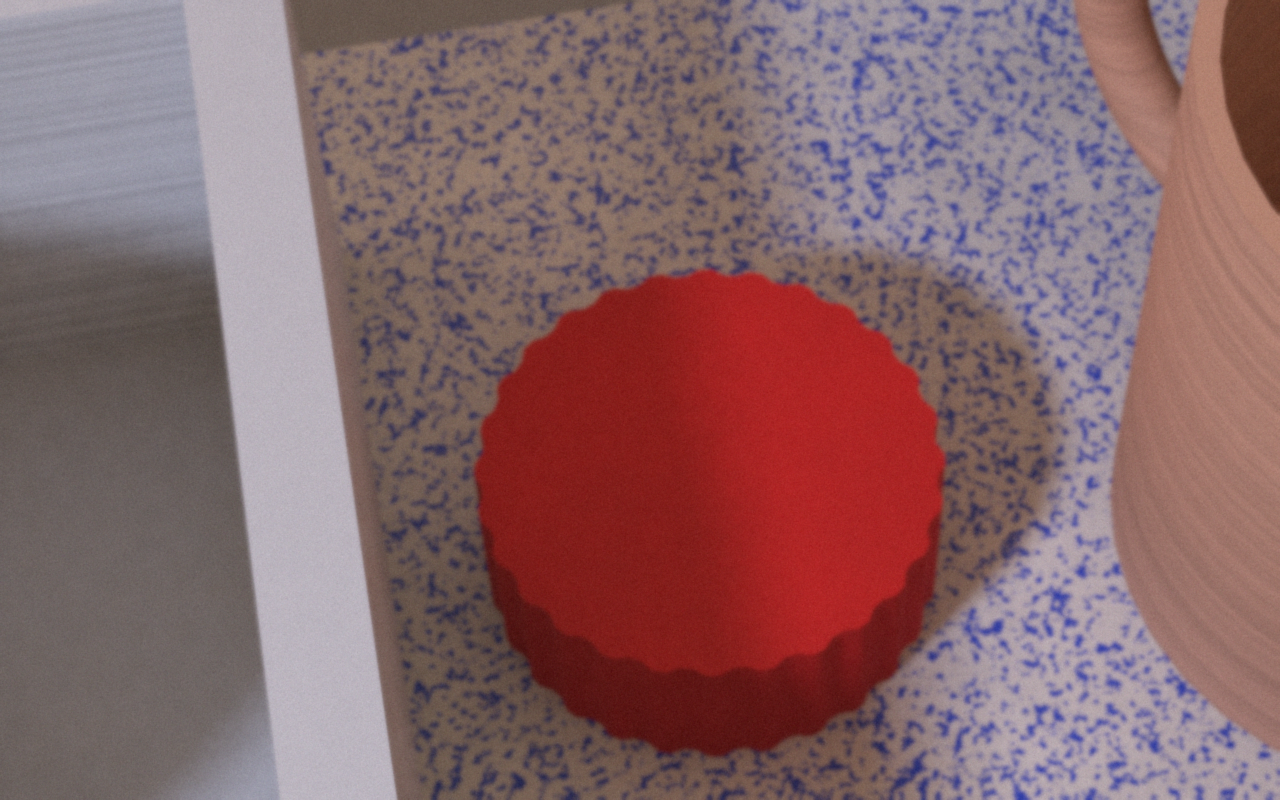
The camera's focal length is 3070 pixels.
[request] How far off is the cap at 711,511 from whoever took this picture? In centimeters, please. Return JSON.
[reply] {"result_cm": 38.9}
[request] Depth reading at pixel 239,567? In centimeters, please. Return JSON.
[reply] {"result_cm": 41.1}
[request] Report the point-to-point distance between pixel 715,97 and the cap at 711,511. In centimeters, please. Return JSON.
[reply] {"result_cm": 8.7}
